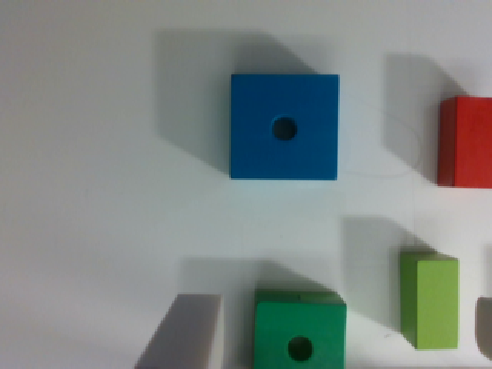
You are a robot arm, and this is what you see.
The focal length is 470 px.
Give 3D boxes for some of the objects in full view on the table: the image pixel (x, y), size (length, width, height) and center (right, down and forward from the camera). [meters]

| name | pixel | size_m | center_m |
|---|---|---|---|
| green block | [428, 280] | [0.061, 0.030, 0.030] | [0.123, 0.077, 0.324] |
| blue block | [282, 126] | [0.069, 0.067, 0.030] | [0.025, -0.037, 0.320] |

